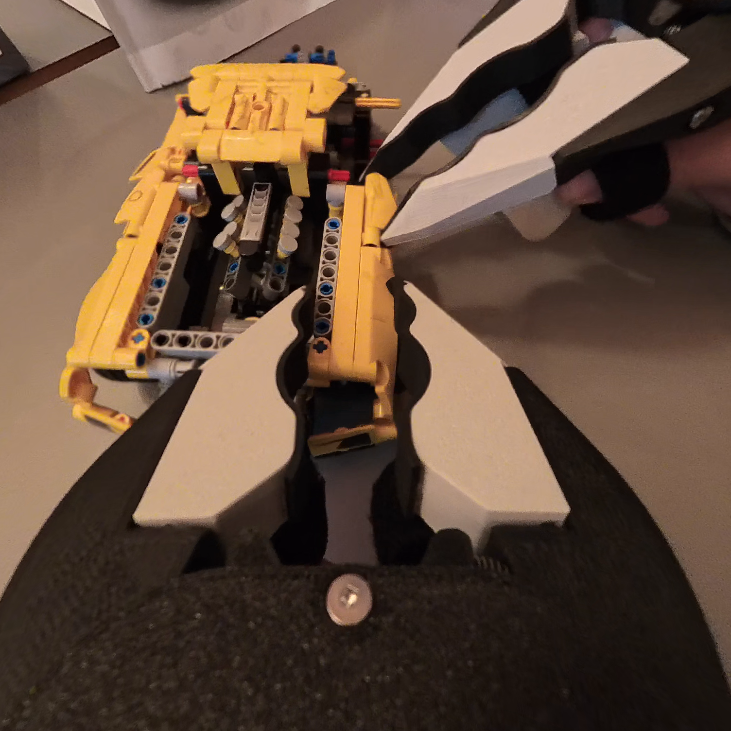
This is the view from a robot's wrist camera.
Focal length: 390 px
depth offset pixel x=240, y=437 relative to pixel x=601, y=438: -0.095 m.
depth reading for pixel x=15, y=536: 0.160 m.
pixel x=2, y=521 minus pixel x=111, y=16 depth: -0.056 m.
